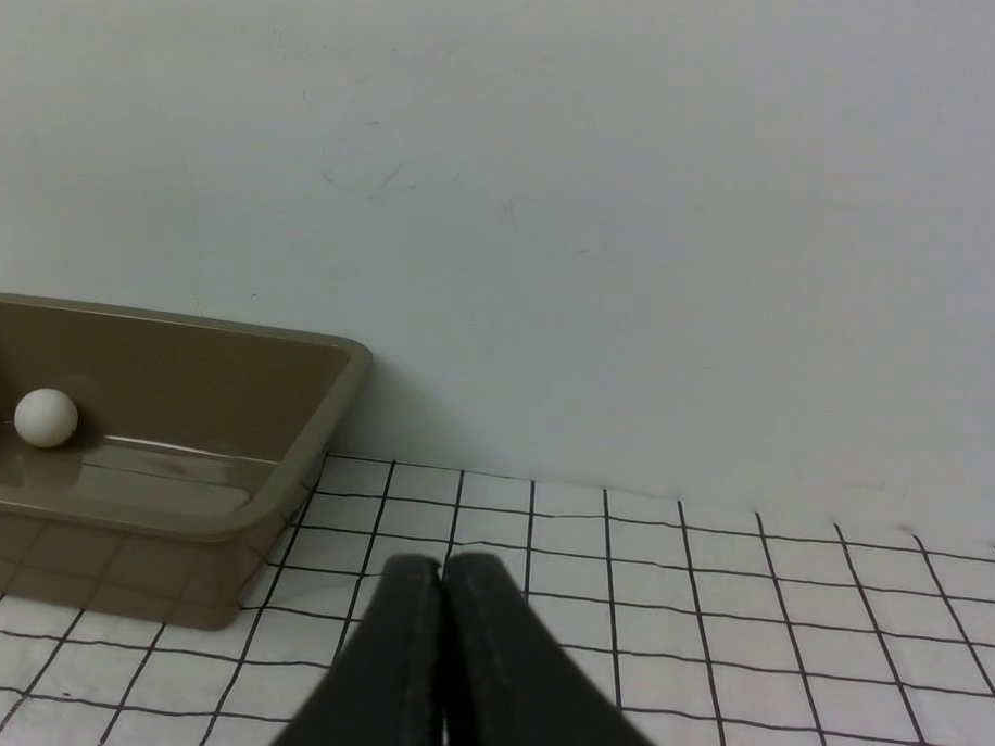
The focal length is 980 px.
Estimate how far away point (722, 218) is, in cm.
57.3
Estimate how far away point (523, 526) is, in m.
0.631
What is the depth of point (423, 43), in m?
0.564
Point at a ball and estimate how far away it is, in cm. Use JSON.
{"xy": [45, 416], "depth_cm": 68.5}
